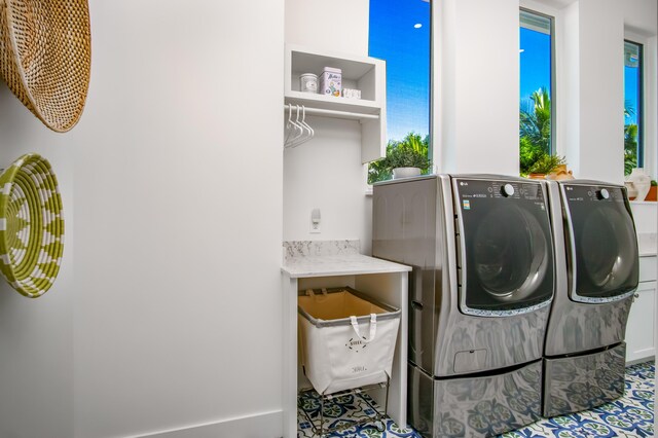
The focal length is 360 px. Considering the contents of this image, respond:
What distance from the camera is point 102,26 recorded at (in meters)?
1.41

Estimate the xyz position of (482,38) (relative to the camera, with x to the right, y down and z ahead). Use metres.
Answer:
(1.09, -1.28, 2.54)

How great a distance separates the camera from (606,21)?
118 inches

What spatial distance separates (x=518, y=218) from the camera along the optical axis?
1.70 meters

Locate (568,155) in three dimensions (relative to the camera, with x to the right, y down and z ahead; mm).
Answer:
(1983, -524, 2959)

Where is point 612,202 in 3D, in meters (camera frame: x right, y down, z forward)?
(1.60, -0.10, 2.02)

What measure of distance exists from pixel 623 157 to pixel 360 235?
252cm

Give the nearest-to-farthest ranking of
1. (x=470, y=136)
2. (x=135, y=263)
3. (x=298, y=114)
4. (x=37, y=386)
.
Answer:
1. (x=37, y=386)
2. (x=135, y=263)
3. (x=298, y=114)
4. (x=470, y=136)

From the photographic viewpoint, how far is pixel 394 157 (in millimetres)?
2309

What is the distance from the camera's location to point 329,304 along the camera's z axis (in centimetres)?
213

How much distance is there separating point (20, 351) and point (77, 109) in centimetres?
76

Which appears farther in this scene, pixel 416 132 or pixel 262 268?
pixel 416 132

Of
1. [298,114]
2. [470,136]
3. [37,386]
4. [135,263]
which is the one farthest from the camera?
[470,136]

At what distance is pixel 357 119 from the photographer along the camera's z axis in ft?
7.30

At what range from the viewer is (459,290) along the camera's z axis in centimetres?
156

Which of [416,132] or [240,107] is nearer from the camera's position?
[240,107]

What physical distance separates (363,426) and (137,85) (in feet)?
6.16

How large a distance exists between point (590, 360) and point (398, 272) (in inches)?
48.3

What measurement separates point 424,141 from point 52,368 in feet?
7.87

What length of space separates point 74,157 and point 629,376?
3.40 meters

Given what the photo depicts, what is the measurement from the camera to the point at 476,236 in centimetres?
160

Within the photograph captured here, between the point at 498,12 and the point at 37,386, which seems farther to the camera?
the point at 498,12

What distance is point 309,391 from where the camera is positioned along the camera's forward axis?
2123 mm
